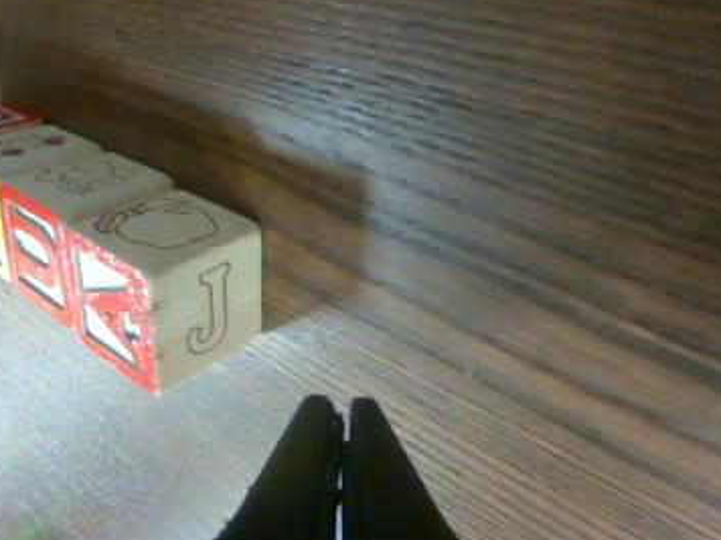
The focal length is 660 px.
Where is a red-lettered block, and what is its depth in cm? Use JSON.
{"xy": [61, 193], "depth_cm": 14.6}
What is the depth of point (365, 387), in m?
0.138
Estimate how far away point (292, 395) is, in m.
0.155
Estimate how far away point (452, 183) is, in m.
0.111
